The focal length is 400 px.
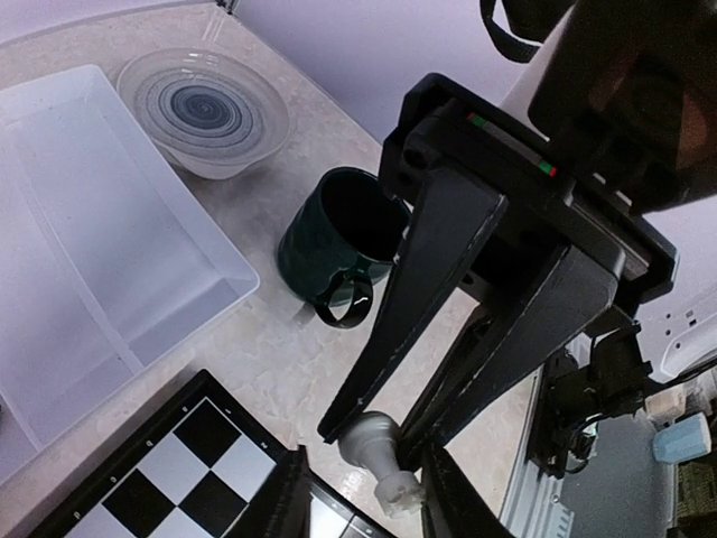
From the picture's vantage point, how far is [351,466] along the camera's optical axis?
0.270 meters

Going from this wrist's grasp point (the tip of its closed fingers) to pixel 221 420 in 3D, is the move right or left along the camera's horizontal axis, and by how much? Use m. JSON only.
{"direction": "left", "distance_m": 0.087}

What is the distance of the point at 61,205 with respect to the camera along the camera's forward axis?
23.7 cm

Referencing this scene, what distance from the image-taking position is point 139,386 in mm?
218

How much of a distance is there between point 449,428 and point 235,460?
17.4 cm

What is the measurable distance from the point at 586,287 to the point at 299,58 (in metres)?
0.615

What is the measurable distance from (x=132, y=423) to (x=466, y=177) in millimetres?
231

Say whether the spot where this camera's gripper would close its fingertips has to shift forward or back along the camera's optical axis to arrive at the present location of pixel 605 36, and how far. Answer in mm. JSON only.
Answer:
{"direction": "back", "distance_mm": 45}

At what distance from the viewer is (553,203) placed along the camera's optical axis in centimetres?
9.3

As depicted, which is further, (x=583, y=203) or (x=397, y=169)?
(x=397, y=169)

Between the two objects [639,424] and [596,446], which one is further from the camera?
[639,424]

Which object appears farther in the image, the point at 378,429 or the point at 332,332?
the point at 332,332

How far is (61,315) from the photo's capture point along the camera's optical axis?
205mm

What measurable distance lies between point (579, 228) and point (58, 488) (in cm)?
27.5

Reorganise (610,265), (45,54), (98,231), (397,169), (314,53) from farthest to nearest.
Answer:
(314,53) > (45,54) > (98,231) > (397,169) > (610,265)

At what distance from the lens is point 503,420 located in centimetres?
38.5

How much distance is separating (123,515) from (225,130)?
0.335 metres

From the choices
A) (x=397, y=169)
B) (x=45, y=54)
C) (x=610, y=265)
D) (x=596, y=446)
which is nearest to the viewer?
(x=610, y=265)

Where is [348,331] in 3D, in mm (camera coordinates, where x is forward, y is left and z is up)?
(334, 9, -52)

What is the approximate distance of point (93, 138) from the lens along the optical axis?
0.910 feet

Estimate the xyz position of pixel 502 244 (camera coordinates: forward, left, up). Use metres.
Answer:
(0.107, -0.041, 0.007)

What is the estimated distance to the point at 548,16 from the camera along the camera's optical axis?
118 mm

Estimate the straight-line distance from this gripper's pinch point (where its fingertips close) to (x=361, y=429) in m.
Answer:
0.010

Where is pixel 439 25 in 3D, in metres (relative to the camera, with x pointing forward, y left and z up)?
(0.459, -0.109, 0.331)

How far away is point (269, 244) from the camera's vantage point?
333 millimetres

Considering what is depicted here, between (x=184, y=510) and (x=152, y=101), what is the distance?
0.346m

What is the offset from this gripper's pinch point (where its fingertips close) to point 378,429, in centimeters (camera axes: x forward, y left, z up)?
(0.2, -0.4, 1.0)
